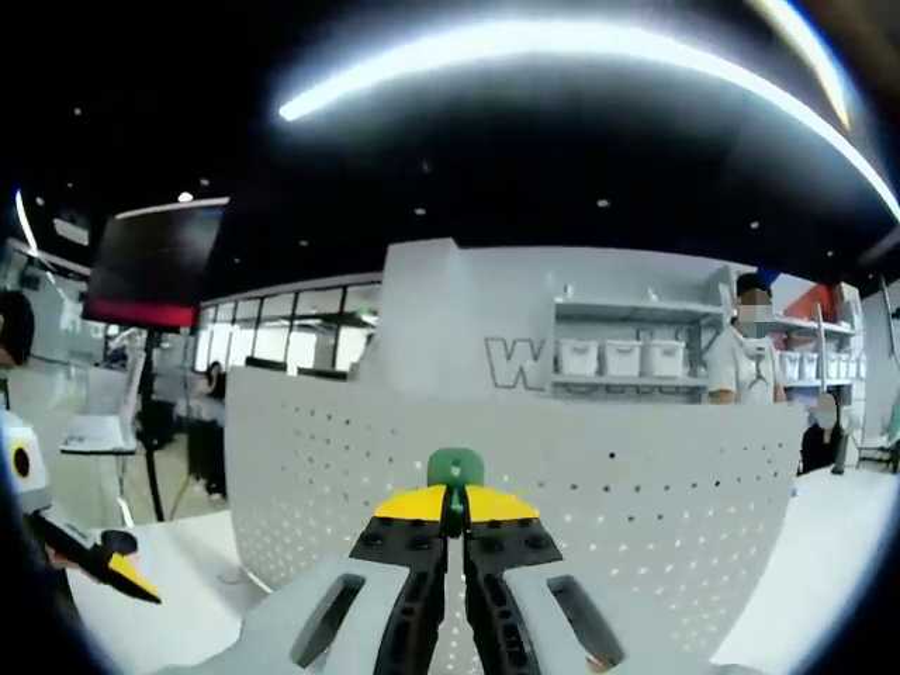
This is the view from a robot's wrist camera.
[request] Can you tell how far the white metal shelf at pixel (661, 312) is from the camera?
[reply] 192.0 centimeters
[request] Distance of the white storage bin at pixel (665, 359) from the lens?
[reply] 166.3 centimeters
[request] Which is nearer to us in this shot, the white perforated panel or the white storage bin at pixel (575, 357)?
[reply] the white perforated panel
